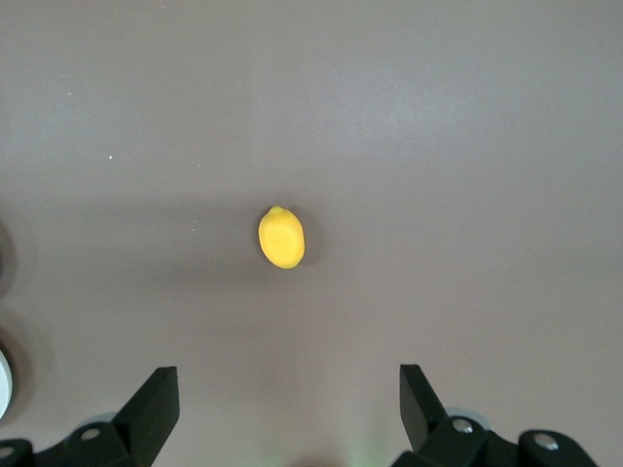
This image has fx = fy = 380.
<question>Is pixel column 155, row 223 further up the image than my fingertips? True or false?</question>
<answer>True.</answer>
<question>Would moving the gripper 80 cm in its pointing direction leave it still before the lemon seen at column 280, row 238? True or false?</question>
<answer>False.</answer>
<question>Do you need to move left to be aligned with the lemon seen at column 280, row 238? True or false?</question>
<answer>True.</answer>
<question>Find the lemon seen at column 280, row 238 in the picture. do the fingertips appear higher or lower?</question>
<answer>Lower.</answer>
